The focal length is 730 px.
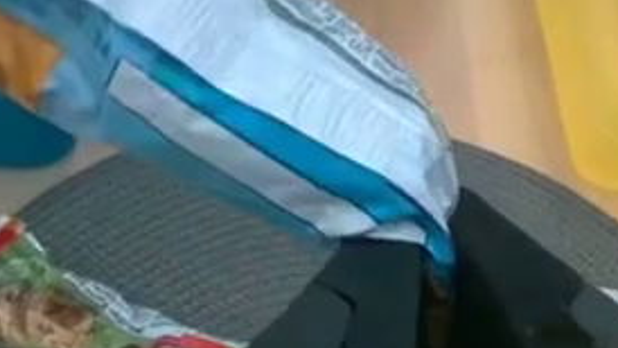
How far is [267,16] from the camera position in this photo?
0.10m

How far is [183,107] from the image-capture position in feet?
0.30

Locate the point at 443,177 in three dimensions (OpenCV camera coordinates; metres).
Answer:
(0.018, 0.000, 0.096)

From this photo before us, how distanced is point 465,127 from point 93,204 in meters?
0.18

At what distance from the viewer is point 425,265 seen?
0.09m

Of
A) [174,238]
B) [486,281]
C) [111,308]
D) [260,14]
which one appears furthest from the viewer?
[174,238]

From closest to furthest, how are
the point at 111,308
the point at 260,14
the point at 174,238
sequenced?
the point at 260,14, the point at 111,308, the point at 174,238

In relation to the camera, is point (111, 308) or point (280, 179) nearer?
point (280, 179)

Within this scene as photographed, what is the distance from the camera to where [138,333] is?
0.898 ft

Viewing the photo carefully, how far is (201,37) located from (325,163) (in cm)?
2.3

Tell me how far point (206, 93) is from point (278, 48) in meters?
0.01

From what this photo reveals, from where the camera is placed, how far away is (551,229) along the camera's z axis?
32.9 centimetres

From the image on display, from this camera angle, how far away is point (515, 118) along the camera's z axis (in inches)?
14.35

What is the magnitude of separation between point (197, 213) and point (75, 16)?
235 mm

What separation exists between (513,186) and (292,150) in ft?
0.88

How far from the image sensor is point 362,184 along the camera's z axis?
9.1 centimetres

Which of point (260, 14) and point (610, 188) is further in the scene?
point (610, 188)

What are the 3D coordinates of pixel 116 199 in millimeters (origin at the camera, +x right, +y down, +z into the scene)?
(-83, 11, 324)

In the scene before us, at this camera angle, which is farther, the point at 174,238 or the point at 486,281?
the point at 174,238

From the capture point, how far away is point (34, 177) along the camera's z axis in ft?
1.09

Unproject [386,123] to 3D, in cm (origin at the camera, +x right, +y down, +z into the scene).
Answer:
(1.0, -0.7, 9.5)

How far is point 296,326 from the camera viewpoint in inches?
2.67

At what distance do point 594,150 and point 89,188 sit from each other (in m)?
0.23
